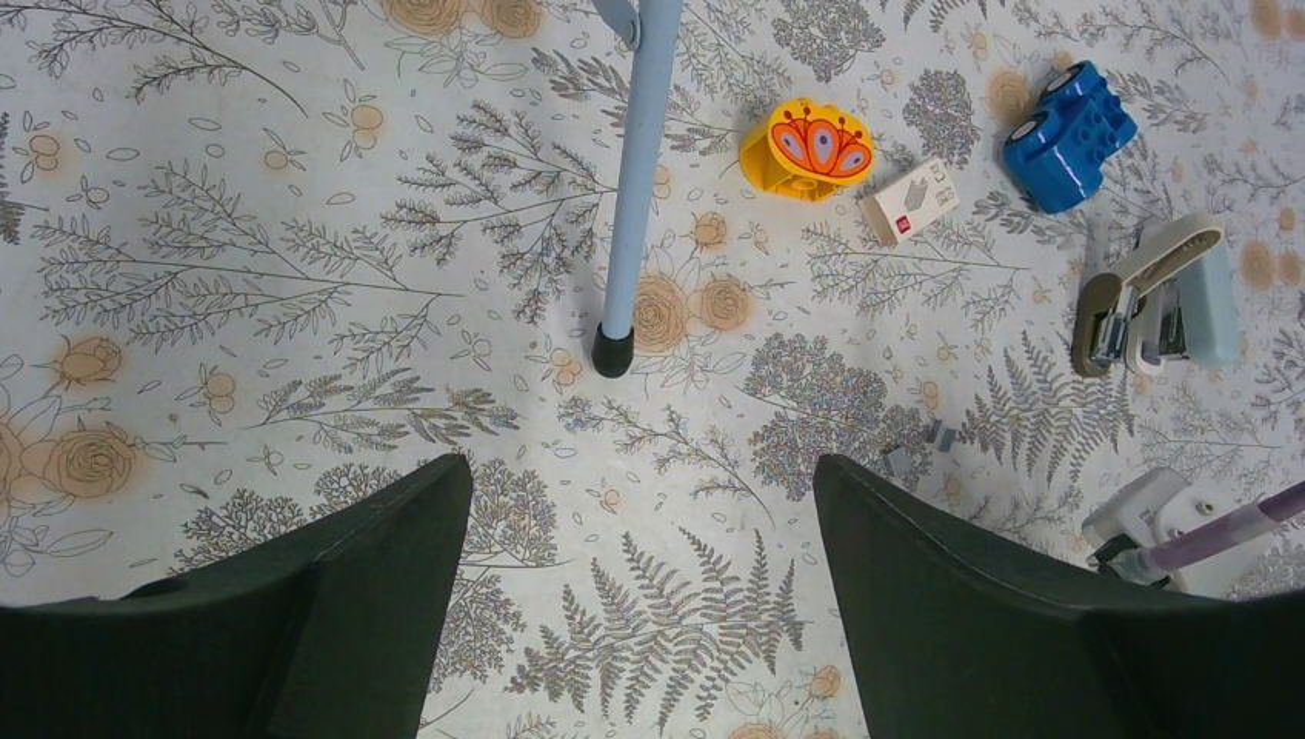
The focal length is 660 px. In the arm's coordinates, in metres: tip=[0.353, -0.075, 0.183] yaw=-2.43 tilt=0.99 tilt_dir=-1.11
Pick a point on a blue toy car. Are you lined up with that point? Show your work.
Blue toy car: pixel (1081, 127)
Where the gripper would land if it went straight down: (521, 441)
Error right in the image ≈ 0.320 m
Error up in the image ≈ 0.185 m
Image right, in the arm's axes = (cos(yaw), sin(yaw)) = (cos(-2.43), sin(-2.43)) = (-0.757, -0.653)
Image up, in the arm's axes = (-sin(yaw), cos(yaw)) = (0.653, -0.757)
Move = error right · image right + error up · image up = 0.320 · (-0.757, -0.653) + 0.185 · (0.653, -0.757) = (-0.121, -0.349) m
Target = tip + move = (0.353, -0.075) + (-0.121, -0.349) = (0.232, -0.424) m
Length of the move = √((-0.121)² + (-0.349)²) = 0.369 m
Lined up (within 0.02 m)? 0.369 ≥ 0.02, so no
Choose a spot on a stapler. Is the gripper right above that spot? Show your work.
Stapler: pixel (1144, 299)
Where the gripper would land if it went straight down: (521, 441)
Error right in the image ≈ 0.407 m
Error up in the image ≈ 0.092 m
Image right, in the arm's axes = (cos(yaw), sin(yaw)) = (cos(-2.43), sin(-2.43)) = (-0.757, -0.653)
Image up, in the arm's axes = (-sin(yaw), cos(yaw)) = (0.653, -0.757)
Move = error right · image right + error up · image up = 0.407 · (-0.757, -0.653) + 0.092 · (0.653, -0.757) = (-0.248, -0.335) m
Target = tip + move = (0.353, -0.075) + (-0.248, -0.335) = (0.105, -0.410) m
Length of the move = √((-0.248)² + (-0.335)²) = 0.417 m
Lined up (within 0.02 m)? 0.417 ≥ 0.02, so no
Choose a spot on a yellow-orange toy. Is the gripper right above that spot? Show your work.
Yellow-orange toy: pixel (808, 147)
Where the gripper would land if it went straight down: (521, 441)
Error right in the image ≈ 0.135 m
Error up in the image ≈ 0.148 m
Image right, in the arm's axes = (cos(yaw), sin(yaw)) = (cos(-2.43), sin(-2.43)) = (-0.757, -0.653)
Image up, in the arm's axes = (-sin(yaw), cos(yaw)) = (0.653, -0.757)
Move = error right · image right + error up · image up = 0.135 · (-0.757, -0.653) + 0.148 · (0.653, -0.757) = (-0.006, -0.200) m
Target = tip + move = (0.353, -0.075) + (-0.006, -0.200) = (0.347, -0.275) m
Length of the move = √((-0.006)² + (-0.200)²) = 0.200 m
Lined up (within 0.02 m)? 0.200 ≥ 0.02, so no
